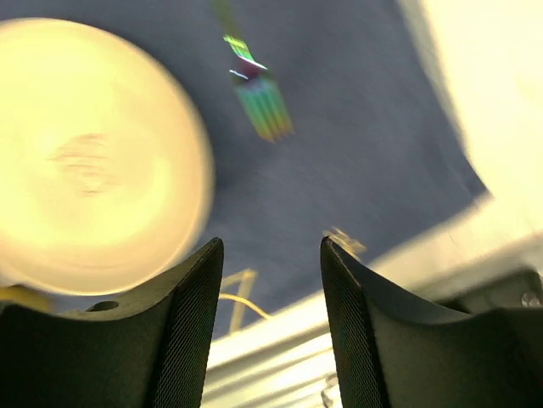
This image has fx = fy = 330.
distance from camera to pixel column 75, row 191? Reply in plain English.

In camera coordinates, pixel column 75, row 191 has a depth of 286 mm.

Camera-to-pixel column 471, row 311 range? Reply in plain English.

Relative to the camera, pixel column 471, row 311 sits at a depth of 305 mm.

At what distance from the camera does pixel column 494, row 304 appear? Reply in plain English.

The estimated depth of pixel column 494, row 304 from the camera is 310 mm.

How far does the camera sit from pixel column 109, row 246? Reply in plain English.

The depth at pixel column 109, row 246 is 289 mm.

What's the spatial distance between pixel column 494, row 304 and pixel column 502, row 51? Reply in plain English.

The distance from pixel column 494, row 304 to pixel column 502, row 51 is 223 mm.

